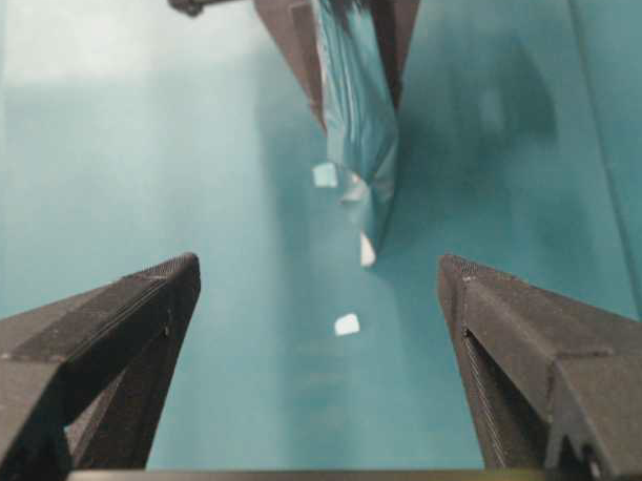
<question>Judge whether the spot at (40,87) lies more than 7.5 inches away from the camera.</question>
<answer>yes</answer>
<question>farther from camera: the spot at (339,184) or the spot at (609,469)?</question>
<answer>spot at (339,184)</answer>
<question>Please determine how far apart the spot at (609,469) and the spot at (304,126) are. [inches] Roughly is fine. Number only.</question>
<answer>13</answer>
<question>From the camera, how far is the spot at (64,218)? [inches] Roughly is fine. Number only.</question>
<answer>15</answer>
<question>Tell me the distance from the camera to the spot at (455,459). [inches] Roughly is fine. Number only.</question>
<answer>13</answer>
